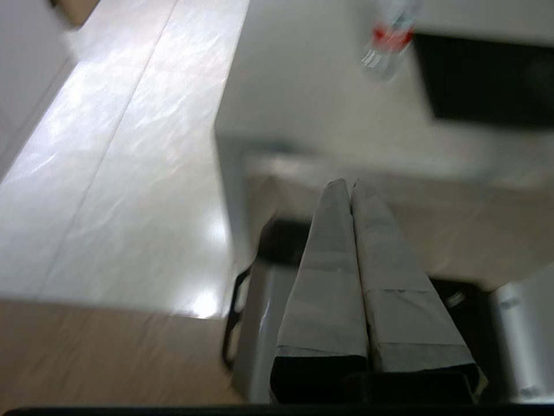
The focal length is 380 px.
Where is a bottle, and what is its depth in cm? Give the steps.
Pixel: (392, 33)
Edges: (372, 30), (409, 41)
Span in pixels = sqrt((409 - 372)^2 + (41 - 30)^2) = 39 px
Real span ≈ 6.3 cm
Depth = focal length * real span / span in pixels = 380 * 6.3 / 39 = 61.4 cm
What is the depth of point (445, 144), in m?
0.610
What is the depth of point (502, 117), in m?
0.657
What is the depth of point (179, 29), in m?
2.067
